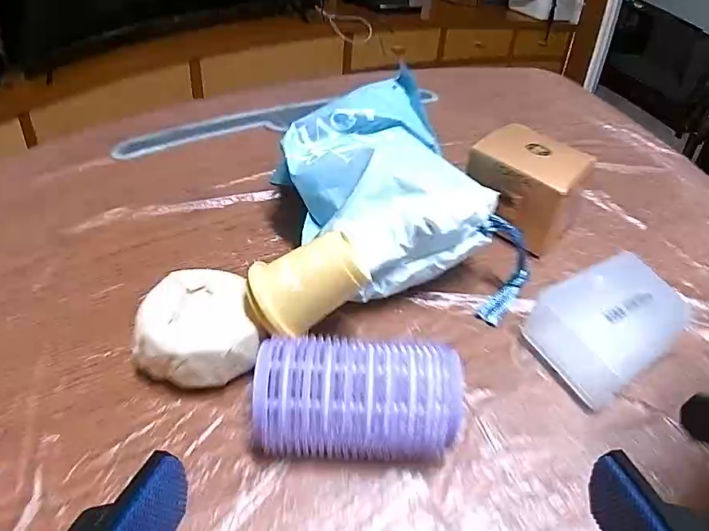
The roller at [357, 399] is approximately 4.3 centimeters in width.
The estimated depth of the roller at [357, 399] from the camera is 15.8 centimeters.
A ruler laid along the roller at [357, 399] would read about 7.2 centimeters.
